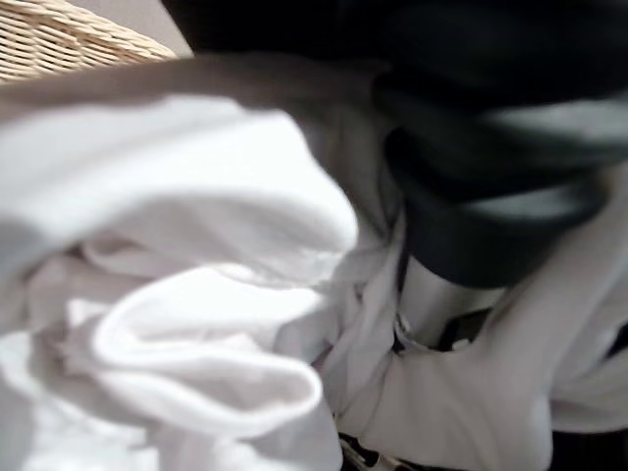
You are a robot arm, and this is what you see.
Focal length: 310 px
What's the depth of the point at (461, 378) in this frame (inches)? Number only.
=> 3.6
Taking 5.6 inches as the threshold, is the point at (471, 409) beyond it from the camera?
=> No.
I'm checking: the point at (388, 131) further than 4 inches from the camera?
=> No.
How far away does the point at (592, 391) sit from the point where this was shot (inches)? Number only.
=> 3.5
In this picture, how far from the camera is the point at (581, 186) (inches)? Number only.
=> 2.6
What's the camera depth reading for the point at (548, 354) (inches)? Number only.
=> 3.1
